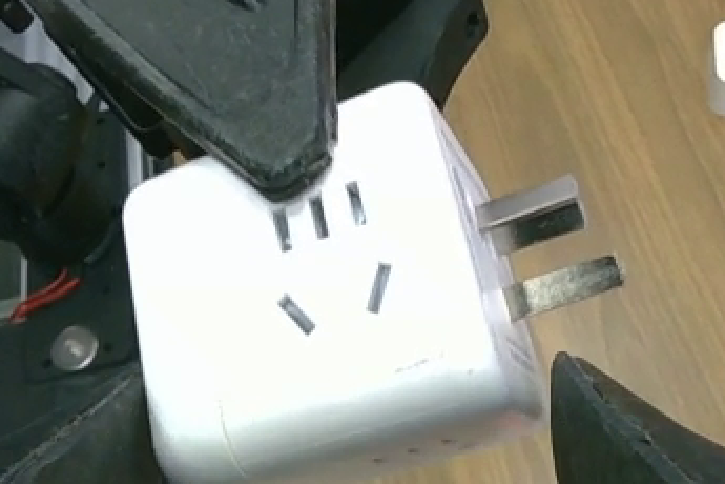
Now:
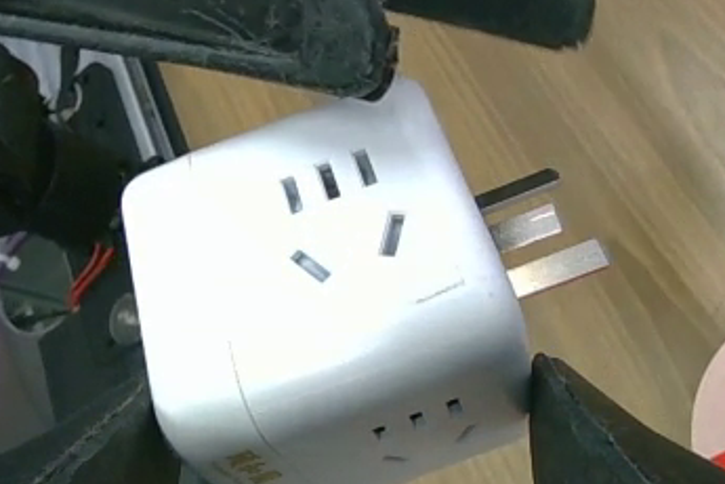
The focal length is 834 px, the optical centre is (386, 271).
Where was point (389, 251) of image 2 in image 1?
moved
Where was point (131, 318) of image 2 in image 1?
[76, 348]
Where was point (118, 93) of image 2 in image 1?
[125, 145]
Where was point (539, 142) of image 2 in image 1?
hidden
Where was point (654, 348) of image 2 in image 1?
out of view
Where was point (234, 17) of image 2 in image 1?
moved
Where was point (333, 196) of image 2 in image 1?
moved
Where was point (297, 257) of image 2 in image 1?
moved
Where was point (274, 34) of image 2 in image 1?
moved
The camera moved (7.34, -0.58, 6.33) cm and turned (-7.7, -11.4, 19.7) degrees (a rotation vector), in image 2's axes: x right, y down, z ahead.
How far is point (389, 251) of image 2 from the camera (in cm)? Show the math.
Match in image 1: it moved, so can't triangulate
Estimated depth ≈ 12.8 cm
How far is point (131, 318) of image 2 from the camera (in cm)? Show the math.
Match in image 1: (76, 348)
Lens distortion: small
Without the rotation = (76, 348) rotated by (7.7, 11.4, -19.7) degrees = (276, 303)
Parallax in x = 276 − 131 = 145 px
Pixels from centre = 276 − 386 = -110 px
Depth = (focal length × move right − pixels from centre × move ahead) ÷ parallax = (834 × 7.34 − (-110) × 6.33) ÷ 145 = (6121.56 − (-696.3)) ÷ 145 = 6817.86 ÷ 145 = 47.0 cm
